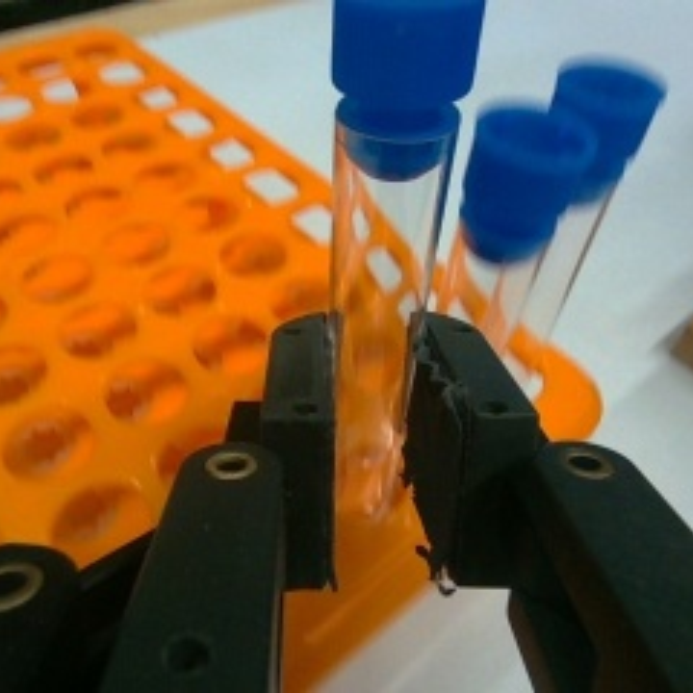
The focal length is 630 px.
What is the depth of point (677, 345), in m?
0.21
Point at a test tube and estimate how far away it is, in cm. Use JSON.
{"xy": [402, 41], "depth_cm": 5.9}
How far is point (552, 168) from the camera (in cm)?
8.0
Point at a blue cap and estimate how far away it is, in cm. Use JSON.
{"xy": [535, 142], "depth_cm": 8.5}
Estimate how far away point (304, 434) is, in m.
0.08
